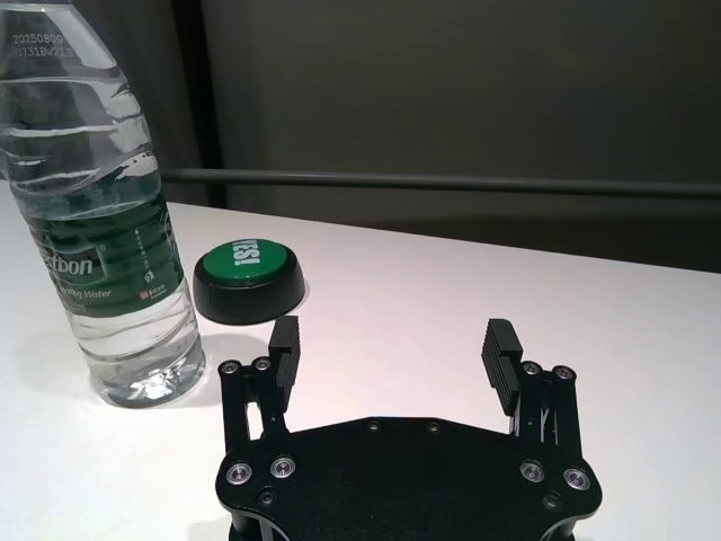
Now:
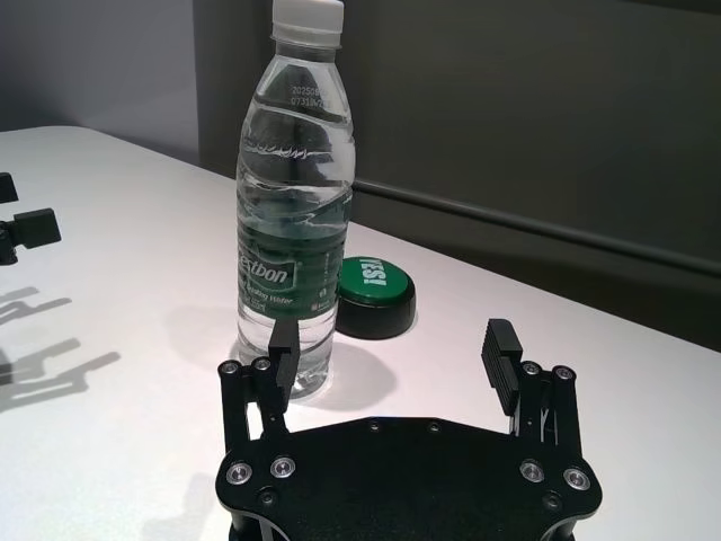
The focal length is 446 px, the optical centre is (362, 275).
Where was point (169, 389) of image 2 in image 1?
[13, 424]
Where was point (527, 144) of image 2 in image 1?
[426, 106]
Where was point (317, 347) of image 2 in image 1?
[167, 342]
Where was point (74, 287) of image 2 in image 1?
out of view
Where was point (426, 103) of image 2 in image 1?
[318, 82]
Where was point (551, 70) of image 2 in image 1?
[431, 26]
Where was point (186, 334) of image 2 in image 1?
[41, 360]
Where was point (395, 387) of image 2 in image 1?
hidden
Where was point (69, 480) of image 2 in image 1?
out of view
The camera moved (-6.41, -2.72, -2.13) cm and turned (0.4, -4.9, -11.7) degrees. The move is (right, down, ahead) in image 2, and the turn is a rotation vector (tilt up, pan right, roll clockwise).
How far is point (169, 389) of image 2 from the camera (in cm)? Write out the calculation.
Match in image 1: (13, 424)
Lens distortion: small
Without the rotation = (13, 424) rotated by (-0.4, 4.9, 11.7) degrees = (49, 352)
Disparity in x = 49 − 169 = -120 px
Pixels from centre = 49 − 362 = -313 px
Depth = (focal length × move right − pixels from centre × move ahead) / disparity = (446 × (-6.41) − (-313) × (-2.13)) / (-120) = (-2858.86 − 666.69) / (-120) = -3525.55 / (-120) = 29.4 cm
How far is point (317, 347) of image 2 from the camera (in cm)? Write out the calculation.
Match in image 1: (167, 342)
Lens distortion: small
Without the rotation = (167, 342) rotated by (-0.4, 4.9, 11.7) degrees = (201, 307)
Disparity in x = 201 − 317 = -116 px
Pixels from centre = 201 − 362 = -161 px
Depth = (focal length × move right − pixels from centre × move ahead) / disparity = (446 × (-6.41) − (-161) × (-2.13)) / (-116) = (-2858.86 − 342.93) / (-116) = -3201.79 / (-116) = 27.6 cm
